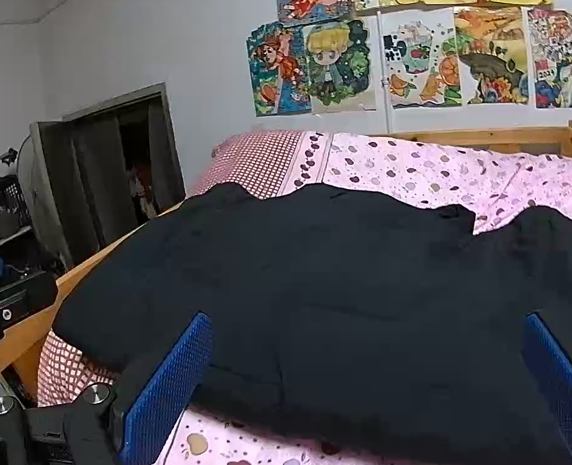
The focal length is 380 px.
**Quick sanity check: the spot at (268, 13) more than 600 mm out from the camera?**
Yes

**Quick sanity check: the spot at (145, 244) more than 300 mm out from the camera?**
Yes

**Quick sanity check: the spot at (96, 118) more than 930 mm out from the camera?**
Yes

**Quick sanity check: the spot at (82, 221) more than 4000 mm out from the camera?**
No

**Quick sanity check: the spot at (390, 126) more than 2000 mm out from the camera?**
No

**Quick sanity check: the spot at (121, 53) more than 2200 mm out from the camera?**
No

